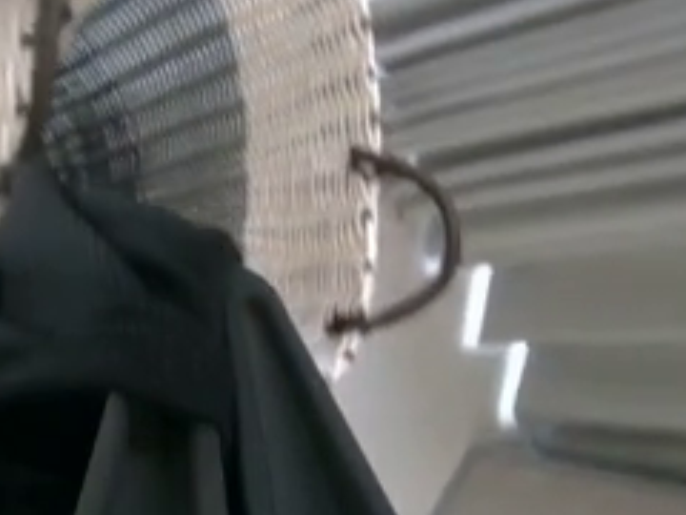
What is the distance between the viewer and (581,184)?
4.245ft

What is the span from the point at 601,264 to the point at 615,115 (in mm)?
277

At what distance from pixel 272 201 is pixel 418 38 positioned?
0.525 metres

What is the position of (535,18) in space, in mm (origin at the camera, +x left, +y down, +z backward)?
(-217, -281, -1193)

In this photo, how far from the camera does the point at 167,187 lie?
35.26 inches

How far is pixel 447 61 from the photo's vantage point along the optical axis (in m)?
1.262

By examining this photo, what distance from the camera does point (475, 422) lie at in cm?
158.8

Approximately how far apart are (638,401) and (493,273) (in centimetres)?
28.8

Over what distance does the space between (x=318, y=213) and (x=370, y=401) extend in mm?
671

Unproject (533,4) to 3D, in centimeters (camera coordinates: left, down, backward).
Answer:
(-21.3, -29.6, -118.7)

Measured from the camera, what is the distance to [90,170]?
92.7 centimetres

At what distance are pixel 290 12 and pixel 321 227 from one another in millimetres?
181

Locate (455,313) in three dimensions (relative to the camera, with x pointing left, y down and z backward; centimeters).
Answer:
(-16.9, 9.1, -154.7)

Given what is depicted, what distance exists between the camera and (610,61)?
1.180m

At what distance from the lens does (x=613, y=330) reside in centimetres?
145.4

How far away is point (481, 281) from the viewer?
60.91 inches

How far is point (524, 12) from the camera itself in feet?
3.910
